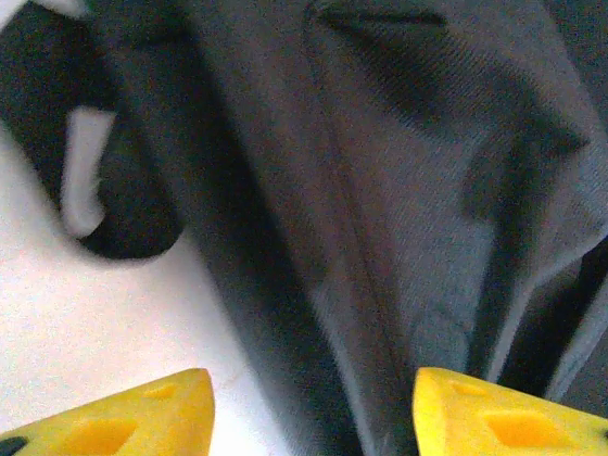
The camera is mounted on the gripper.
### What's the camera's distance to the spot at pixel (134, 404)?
0.074 metres.

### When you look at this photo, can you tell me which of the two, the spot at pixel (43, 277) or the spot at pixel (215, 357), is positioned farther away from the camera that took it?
The spot at pixel (215, 357).

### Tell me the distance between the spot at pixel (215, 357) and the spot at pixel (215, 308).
0.018 metres.

